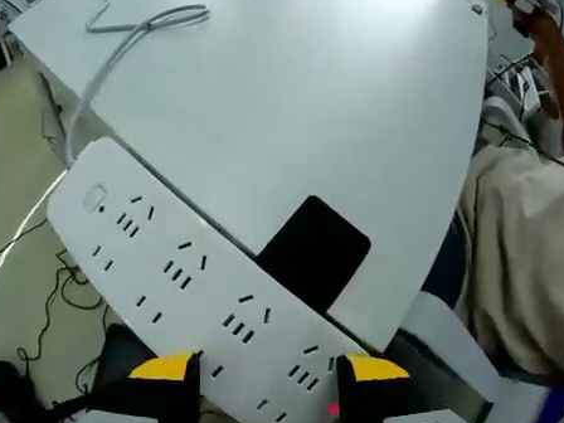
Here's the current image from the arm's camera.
> In this picture, how far from the camera is the spot at pixel 243,392?
Around 0.108 m.
> Measured from the camera, is the white power strip @ 184,291 farther than the white table @ 322,96? Return a boolean.
False
> Report the point-to-point distance between the white power strip @ 184,291 and the white table @ 322,96.
Around 0.175 m.
> i need the depth for the black rectangular plate @ 312,254
Around 0.149 m.
> What depth does the camera see the white chair @ 448,335 at?
Around 0.233 m.
> Is the spot at pixel 385,249 less than 0.2 m out from the lens? Return a boolean.
True
